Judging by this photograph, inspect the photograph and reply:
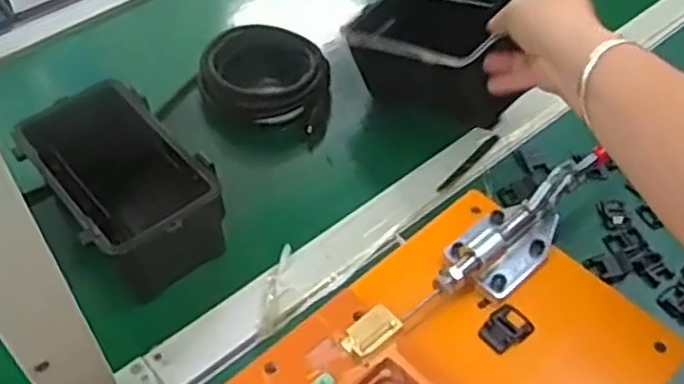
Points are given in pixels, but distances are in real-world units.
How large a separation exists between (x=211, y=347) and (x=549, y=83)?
1.015ft

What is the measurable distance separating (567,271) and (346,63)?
0.338 metres

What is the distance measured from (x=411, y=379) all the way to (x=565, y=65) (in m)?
0.227

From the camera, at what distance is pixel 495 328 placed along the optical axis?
44.9 centimetres

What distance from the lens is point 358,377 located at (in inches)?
16.05

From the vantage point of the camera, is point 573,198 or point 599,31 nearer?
point 599,31

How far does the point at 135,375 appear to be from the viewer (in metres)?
0.518

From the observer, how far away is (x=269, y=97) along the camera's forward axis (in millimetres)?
678

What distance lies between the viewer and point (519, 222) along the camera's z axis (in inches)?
18.39

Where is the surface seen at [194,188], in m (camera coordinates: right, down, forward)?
(-0.122, -0.003, 0.592)

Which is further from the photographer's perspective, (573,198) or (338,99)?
(338,99)

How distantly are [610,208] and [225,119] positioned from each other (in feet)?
1.187

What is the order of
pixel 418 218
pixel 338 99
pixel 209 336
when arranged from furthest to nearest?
1. pixel 338 99
2. pixel 418 218
3. pixel 209 336

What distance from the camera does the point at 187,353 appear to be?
20.95 inches

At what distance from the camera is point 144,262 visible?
0.544 meters

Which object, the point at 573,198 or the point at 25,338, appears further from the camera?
the point at 573,198

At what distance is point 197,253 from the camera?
0.564 meters

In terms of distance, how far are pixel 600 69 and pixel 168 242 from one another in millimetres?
331

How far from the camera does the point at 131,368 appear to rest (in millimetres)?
521

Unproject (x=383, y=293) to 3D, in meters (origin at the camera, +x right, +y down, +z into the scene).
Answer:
(0.029, 0.071, 0.502)

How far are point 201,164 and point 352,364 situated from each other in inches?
8.65

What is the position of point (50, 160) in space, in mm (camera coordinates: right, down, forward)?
(-229, -25, 563)

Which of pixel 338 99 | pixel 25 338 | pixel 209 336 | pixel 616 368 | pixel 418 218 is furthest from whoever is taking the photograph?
pixel 338 99
